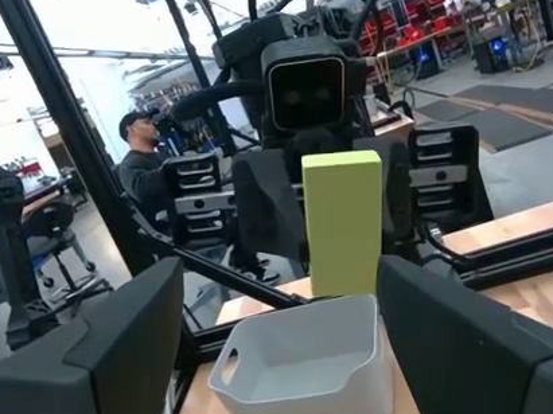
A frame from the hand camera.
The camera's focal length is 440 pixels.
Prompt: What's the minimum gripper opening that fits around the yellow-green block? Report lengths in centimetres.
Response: Around 2.9cm, I'd say.

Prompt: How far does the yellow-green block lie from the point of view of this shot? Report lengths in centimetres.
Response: Depth: 16.7cm.

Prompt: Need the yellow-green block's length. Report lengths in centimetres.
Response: I'd put the yellow-green block at 6.0cm.

